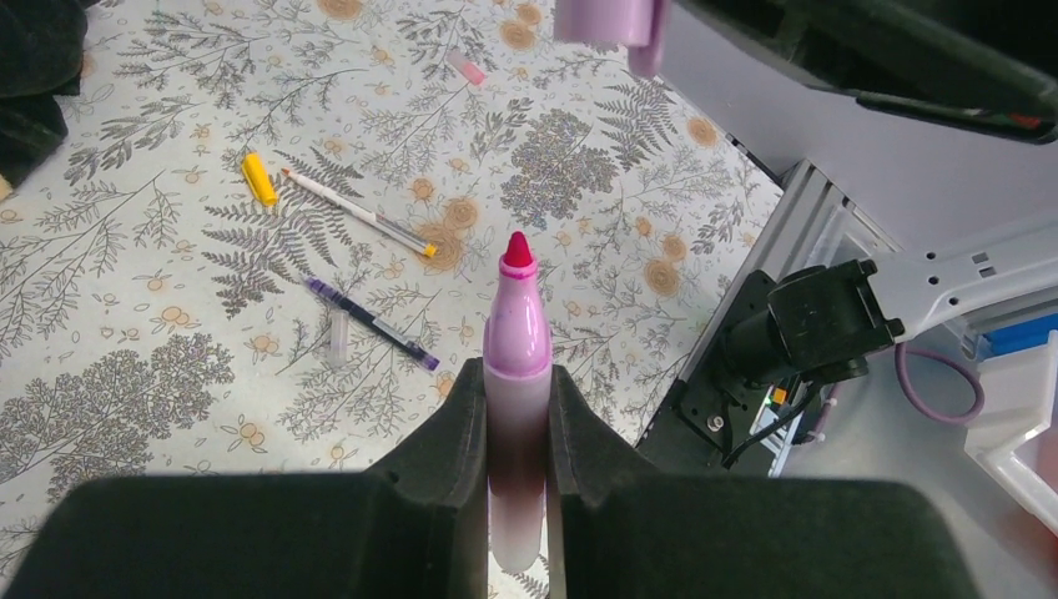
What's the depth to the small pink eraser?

532 millimetres

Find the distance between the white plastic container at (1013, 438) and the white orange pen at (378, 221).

649 millimetres

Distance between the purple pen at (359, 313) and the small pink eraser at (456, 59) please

288 millimetres

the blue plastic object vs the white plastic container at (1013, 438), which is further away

the blue plastic object

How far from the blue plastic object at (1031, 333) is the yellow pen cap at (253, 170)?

837 millimetres

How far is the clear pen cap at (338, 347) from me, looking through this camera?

387 millimetres

